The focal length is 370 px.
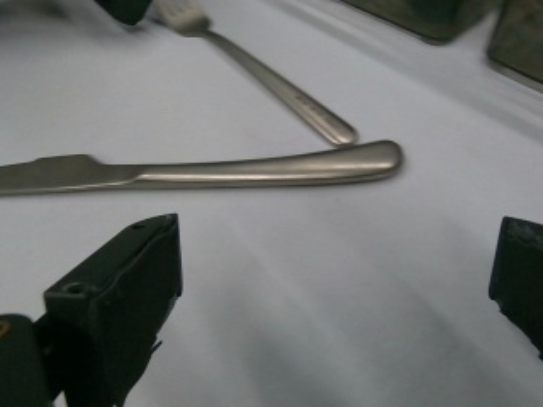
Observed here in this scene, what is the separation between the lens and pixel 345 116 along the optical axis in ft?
0.55

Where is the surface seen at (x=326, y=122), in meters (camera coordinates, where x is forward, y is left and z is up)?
(0.166, -0.025, 0.037)

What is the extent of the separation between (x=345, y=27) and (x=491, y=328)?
0.585 ft

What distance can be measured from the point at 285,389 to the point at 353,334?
25mm

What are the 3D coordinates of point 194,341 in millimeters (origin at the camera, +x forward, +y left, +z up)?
(117, 24, -43)

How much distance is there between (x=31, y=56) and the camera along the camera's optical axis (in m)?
0.24

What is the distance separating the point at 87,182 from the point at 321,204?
0.10 metres

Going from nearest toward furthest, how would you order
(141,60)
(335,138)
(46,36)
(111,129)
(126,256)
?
1. (126,256)
2. (335,138)
3. (111,129)
4. (141,60)
5. (46,36)

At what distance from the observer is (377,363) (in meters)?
0.10

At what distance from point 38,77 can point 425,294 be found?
23.8cm

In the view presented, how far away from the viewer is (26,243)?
0.15 meters

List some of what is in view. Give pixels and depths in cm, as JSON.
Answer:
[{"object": "knife handle", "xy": [279, 170], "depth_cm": 15.0}]

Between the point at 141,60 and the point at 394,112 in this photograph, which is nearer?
the point at 394,112

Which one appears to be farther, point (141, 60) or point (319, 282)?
point (141, 60)

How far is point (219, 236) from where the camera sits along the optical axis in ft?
0.46

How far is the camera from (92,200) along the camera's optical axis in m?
0.16

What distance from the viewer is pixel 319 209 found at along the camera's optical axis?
0.14 meters

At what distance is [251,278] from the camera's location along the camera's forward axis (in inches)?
5.00
